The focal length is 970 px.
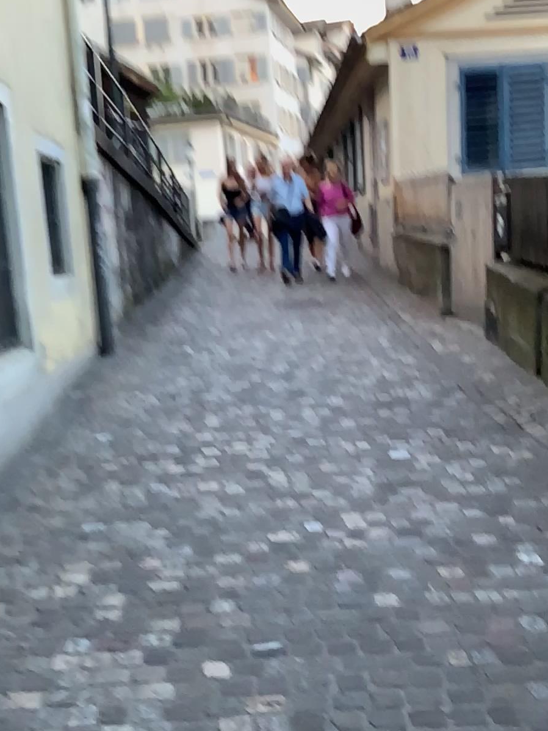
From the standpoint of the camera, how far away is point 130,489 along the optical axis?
14.7ft

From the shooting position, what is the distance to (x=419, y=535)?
12.4 ft

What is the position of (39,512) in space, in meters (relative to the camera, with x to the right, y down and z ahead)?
(-1.01, 0.64, 4.21)

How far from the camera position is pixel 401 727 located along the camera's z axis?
7.89ft

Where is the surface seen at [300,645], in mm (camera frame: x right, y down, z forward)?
(79, 840, 2873)

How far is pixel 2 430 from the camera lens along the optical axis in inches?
182

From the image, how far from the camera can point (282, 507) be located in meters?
4.15

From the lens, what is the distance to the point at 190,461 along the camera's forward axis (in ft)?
16.1

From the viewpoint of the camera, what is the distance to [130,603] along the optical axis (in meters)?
3.21

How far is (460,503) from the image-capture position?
4.16 meters

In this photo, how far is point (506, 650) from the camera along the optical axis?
9.21 feet
